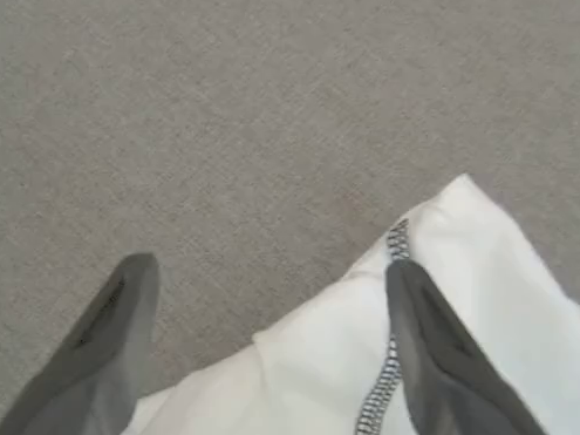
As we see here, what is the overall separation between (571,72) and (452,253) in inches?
6.35

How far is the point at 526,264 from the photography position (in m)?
0.170

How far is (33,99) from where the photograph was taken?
10.64 inches

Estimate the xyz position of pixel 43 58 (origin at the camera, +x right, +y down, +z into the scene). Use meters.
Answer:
(-0.123, -0.080, 0.281)

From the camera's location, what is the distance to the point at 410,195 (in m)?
0.249

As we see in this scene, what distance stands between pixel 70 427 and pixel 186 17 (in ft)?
0.843

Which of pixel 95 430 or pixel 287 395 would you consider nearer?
pixel 95 430

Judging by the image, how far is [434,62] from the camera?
11.10 inches

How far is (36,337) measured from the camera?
22.5 cm

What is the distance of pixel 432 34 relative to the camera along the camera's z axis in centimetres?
28.9

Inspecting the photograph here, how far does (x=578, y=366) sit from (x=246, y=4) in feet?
0.739

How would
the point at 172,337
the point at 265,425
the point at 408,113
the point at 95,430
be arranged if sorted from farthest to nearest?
the point at 408,113
the point at 172,337
the point at 265,425
the point at 95,430

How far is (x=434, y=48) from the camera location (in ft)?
0.938

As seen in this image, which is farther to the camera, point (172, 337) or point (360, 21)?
point (360, 21)

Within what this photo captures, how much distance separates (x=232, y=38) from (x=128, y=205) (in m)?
0.102

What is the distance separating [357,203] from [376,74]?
70mm

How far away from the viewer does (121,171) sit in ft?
0.827

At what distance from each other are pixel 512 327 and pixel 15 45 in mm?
263

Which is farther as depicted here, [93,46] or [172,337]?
[93,46]

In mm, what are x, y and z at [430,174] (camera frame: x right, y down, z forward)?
(60, -19, 254)

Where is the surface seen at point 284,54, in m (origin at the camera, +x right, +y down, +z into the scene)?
(-0.003, -0.079, 0.281)

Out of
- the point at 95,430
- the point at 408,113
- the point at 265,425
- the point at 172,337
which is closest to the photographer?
the point at 95,430

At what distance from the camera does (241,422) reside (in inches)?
6.62
